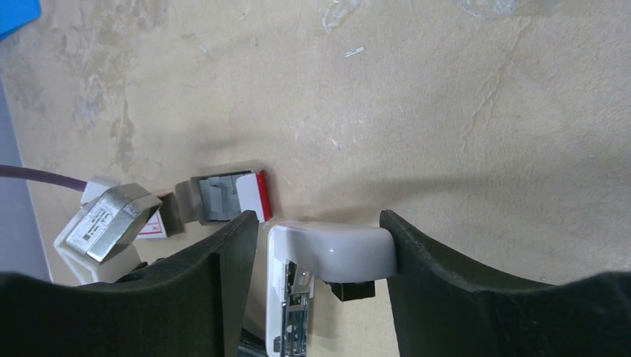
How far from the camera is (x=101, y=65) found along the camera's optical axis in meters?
0.316

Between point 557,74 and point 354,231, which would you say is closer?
point 354,231

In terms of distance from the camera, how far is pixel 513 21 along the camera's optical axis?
14.1 centimetres

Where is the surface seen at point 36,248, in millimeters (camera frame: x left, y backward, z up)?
(489, -547, -110)

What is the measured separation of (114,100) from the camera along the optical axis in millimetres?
315

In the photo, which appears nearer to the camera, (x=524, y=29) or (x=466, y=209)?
(x=524, y=29)

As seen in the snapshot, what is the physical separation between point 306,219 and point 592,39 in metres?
0.172

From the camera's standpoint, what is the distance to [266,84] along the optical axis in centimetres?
21.7

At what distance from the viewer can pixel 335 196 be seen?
205 mm

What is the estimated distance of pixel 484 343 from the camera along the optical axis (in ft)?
0.191

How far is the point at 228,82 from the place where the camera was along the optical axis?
234mm

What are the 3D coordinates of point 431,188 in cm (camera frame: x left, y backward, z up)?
(-5.9, -17.3, -0.2)

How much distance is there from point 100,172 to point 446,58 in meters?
0.369

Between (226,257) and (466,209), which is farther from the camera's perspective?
(466,209)

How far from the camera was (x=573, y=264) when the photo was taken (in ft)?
0.481

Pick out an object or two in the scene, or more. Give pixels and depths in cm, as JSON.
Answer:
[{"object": "grey labelled block", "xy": [111, 219], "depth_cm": 18.7}, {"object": "small open red-and-white box", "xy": [255, 195], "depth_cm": 22.1}, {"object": "grey staples", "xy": [219, 196], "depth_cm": 24.7}]

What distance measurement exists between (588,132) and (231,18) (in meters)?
0.216

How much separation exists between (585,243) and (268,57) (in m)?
0.200
